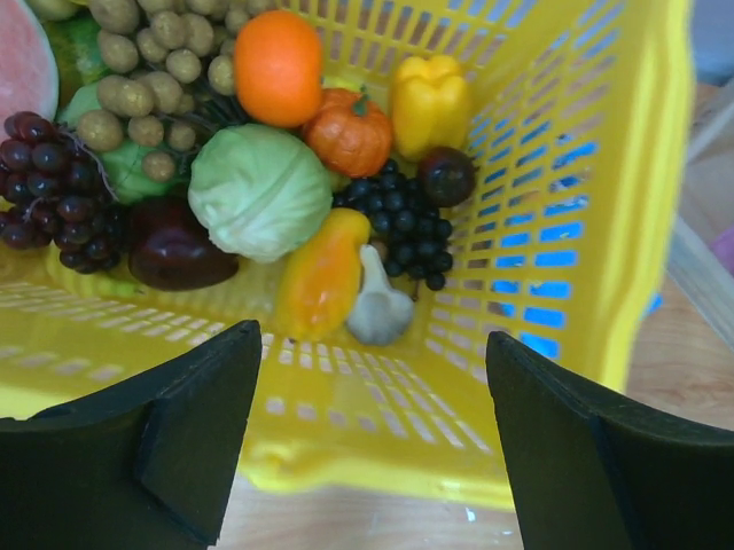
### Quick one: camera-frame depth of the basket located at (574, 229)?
238 millimeters.

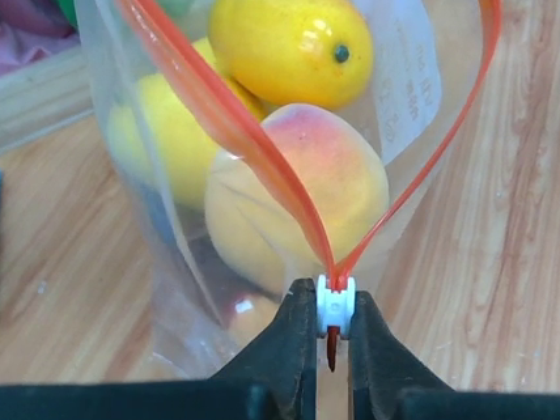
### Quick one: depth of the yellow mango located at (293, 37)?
217 millimeters.

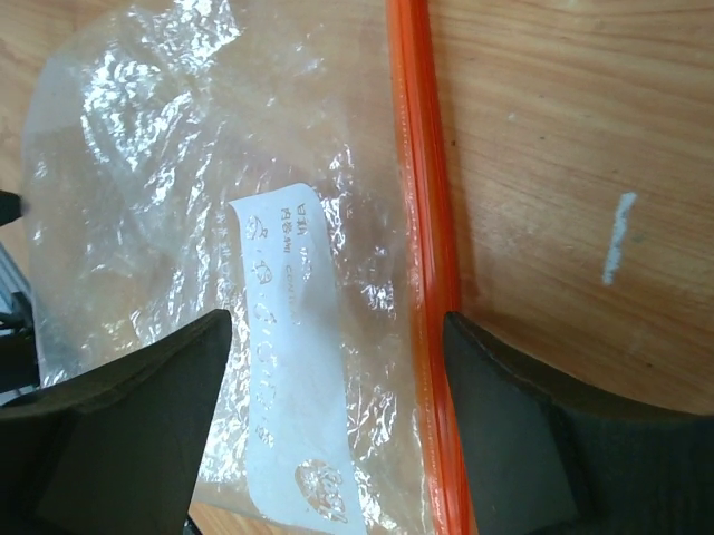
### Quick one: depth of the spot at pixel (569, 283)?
130 millimeters.

